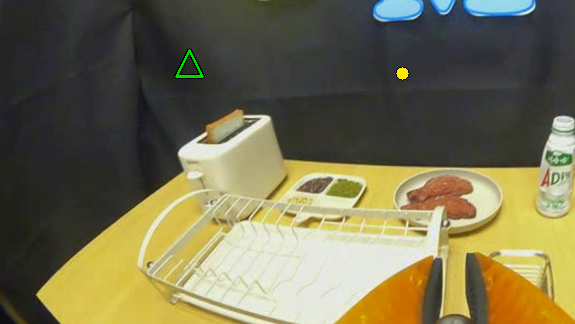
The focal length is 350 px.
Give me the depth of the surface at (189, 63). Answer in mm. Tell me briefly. 1006 millimeters, roughly.
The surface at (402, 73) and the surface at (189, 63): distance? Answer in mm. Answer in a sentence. The distance is about 635 millimeters.
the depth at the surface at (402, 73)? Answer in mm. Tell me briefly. Somewhere near 724 millimeters.
